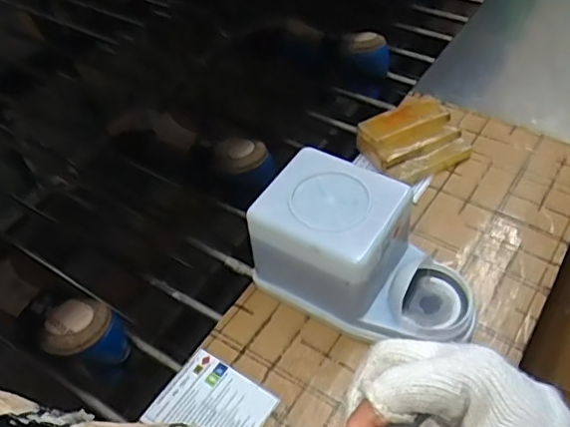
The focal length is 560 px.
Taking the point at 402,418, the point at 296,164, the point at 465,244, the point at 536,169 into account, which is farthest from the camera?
the point at 536,169

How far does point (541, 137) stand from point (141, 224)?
2.338 ft

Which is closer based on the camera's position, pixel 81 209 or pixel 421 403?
pixel 421 403

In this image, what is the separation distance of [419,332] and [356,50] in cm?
45.2

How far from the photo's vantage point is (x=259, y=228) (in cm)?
45.4

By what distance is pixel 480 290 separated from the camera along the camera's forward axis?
508 mm

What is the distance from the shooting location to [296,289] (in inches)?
19.42

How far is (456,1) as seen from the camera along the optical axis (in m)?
0.981

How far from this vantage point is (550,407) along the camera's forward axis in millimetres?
263

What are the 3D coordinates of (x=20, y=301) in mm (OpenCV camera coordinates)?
(-249, 83, 530)

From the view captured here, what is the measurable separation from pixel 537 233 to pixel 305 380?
0.273 m

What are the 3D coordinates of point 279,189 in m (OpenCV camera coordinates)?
(-0.005, -0.020, 0.471)

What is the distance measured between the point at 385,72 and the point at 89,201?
61.6 cm

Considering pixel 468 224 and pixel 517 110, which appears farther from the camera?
pixel 517 110

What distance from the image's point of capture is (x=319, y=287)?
469 millimetres

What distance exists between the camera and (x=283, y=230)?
438 millimetres

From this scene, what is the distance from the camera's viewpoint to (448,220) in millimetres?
568

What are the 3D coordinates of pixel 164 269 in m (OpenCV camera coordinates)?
(-0.229, 0.107, 1.073)

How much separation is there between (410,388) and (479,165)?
16.22 inches

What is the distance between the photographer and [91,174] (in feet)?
3.501

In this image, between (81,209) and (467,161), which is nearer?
(467,161)

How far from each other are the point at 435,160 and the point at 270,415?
323 mm

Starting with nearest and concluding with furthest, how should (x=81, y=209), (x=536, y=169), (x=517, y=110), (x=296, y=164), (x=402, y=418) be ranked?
(x=402, y=418)
(x=296, y=164)
(x=536, y=169)
(x=517, y=110)
(x=81, y=209)
